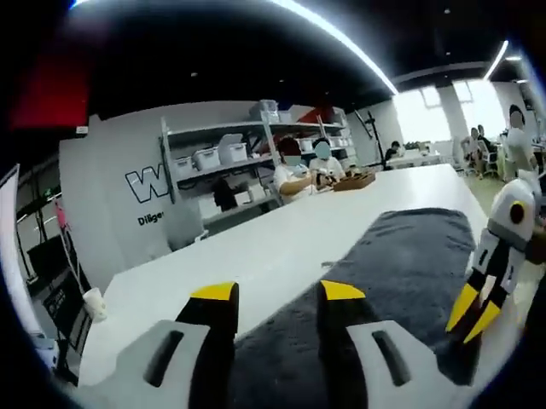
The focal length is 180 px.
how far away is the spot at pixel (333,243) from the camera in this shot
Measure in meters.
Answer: Approximately 0.500 m.
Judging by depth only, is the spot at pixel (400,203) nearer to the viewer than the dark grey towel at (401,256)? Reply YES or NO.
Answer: NO
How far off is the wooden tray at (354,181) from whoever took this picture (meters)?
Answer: Around 1.196 m.
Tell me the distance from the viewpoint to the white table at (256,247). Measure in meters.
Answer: That's 0.631 m.
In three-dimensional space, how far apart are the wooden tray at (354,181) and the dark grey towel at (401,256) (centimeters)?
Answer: I'd say 97.5 cm.
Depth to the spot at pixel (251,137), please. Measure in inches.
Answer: The depth is 120.9 in.
